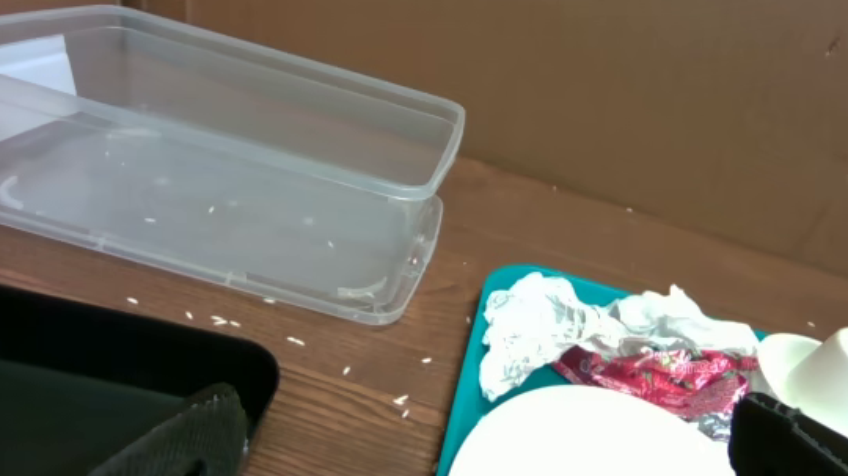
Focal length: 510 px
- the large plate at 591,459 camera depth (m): 0.284
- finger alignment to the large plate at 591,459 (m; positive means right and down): (0.057, 0.166)
